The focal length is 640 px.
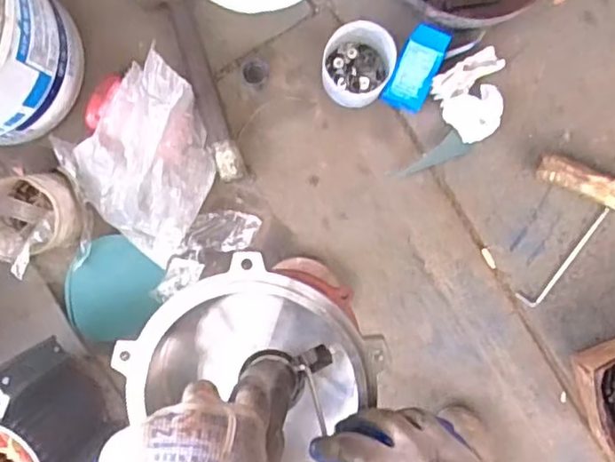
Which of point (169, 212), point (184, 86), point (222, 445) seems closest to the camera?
point (222, 445)

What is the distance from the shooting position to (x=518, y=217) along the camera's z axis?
937mm

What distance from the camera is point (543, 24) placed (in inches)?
36.69

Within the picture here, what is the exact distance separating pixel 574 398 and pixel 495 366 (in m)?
0.124

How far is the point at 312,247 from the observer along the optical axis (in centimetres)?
94.9

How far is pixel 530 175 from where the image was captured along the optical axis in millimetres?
933

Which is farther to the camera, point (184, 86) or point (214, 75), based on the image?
point (214, 75)

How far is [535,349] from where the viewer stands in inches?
37.06

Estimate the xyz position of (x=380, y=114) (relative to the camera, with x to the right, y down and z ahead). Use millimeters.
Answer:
(107, -172, 936)

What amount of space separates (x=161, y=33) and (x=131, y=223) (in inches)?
11.11

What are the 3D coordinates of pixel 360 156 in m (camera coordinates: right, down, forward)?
(0.079, -0.110, 0.946)

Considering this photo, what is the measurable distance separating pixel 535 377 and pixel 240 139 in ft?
1.833

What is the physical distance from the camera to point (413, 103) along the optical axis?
2.907 feet

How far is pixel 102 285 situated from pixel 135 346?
0.487 m

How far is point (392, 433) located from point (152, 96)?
0.564 m

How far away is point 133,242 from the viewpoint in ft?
3.078

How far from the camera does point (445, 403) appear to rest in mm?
941

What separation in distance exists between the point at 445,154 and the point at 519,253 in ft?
0.602

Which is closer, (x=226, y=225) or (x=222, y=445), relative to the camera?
(x=222, y=445)

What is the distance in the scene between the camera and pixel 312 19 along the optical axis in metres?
0.933

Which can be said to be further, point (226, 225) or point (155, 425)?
point (226, 225)

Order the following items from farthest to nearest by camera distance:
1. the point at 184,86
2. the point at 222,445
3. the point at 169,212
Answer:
the point at 169,212, the point at 184,86, the point at 222,445

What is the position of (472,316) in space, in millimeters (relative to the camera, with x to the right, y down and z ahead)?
(244, 127, 943)
